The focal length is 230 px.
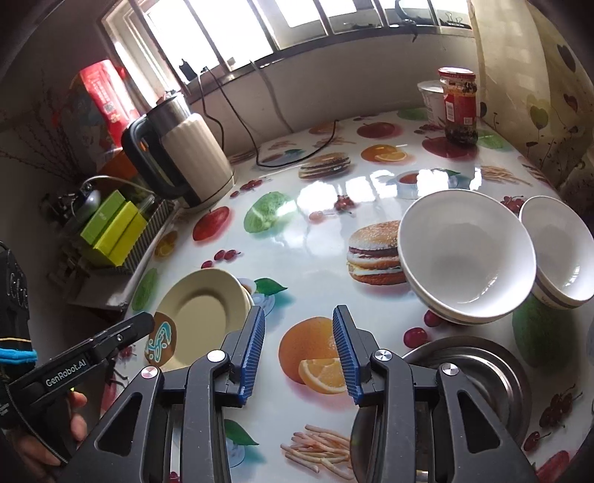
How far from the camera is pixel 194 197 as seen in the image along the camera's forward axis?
41.8cm

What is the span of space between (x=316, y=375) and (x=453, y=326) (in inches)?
4.98

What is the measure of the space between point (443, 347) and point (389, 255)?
4.73 inches

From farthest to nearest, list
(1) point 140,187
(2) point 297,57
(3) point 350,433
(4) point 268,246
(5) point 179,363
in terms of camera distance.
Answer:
(1) point 140,187, (2) point 297,57, (4) point 268,246, (5) point 179,363, (3) point 350,433

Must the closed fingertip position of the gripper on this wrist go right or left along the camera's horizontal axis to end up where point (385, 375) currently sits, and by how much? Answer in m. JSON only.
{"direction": "right", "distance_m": 0.027}

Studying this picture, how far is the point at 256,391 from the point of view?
183mm

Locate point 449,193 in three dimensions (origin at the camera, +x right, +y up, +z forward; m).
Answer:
(0.125, 0.049, 0.153)

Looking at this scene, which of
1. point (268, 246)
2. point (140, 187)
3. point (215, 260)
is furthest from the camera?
point (140, 187)

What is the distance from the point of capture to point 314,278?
24.0 cm

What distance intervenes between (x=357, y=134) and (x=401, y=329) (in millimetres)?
399

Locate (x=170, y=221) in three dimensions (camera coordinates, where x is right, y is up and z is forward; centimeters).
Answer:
(-30.0, 7.3, 48.1)

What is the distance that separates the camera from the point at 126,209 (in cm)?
43.2

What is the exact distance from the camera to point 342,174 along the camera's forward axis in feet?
1.118

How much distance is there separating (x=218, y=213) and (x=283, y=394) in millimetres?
334

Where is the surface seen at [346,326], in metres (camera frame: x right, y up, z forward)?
(0.021, -0.031, 0.090)

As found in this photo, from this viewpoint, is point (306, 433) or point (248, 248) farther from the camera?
point (248, 248)

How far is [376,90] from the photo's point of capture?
1.423 ft

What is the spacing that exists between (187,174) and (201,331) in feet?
0.994

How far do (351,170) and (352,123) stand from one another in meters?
0.215

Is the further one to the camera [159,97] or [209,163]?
[159,97]

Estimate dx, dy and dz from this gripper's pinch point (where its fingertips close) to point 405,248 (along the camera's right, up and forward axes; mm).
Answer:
(74, 39, 16)

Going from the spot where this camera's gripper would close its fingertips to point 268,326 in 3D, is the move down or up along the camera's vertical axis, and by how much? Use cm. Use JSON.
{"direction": "down", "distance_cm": 4.0}

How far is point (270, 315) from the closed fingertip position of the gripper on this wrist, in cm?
11.0

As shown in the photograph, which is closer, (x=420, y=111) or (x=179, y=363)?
(x=179, y=363)

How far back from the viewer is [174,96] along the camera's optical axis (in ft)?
1.011

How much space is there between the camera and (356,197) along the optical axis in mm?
295

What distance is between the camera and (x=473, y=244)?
5.77 inches
